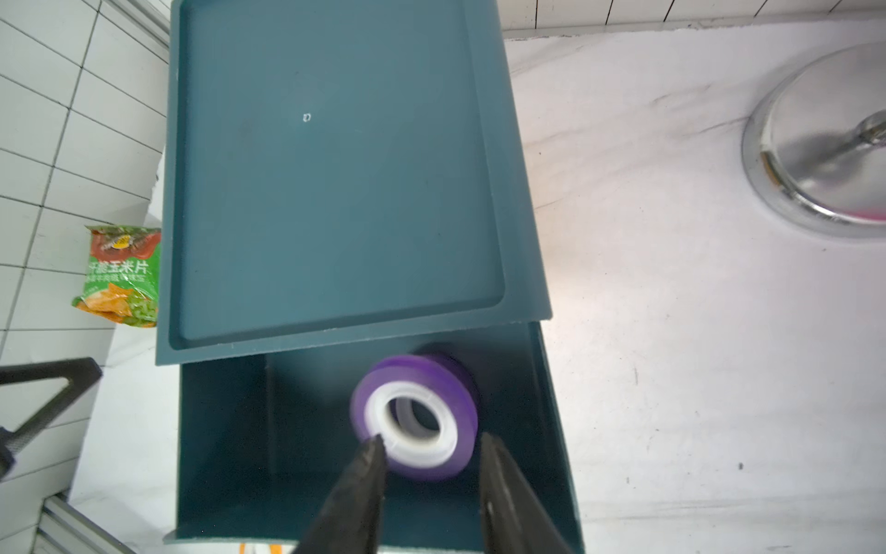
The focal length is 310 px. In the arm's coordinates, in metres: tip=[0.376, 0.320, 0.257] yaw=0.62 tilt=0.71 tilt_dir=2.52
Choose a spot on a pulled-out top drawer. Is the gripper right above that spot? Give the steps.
Pulled-out top drawer: at (219, 431)
Spot straight below the gripper: (468, 412)
Gap right in the picture ≈ -0.146 m
Gap up in the picture ≈ -0.016 m
Picture right, in the arm's axes = (cos(yaw), sin(yaw)) = (cos(0.62), sin(0.62)) = (0.814, 0.581)
Picture up, in the arm's axes = (-sin(yaw), cos(yaw)) = (-0.581, 0.814)
Move = gap right × picture right + gap up × picture up = -0.146 × (0.814, 0.581) + (-0.016) × (-0.581, 0.814) = (-0.110, -0.098) m
New position = tip + move = (0.376, 0.320) + (-0.110, -0.098) = (0.266, 0.222) m
Distance to move = √((-0.110)² + (-0.098)²) = 0.147 m
Lined up (within 0.02 m)? 0.147 ≥ 0.02, so no
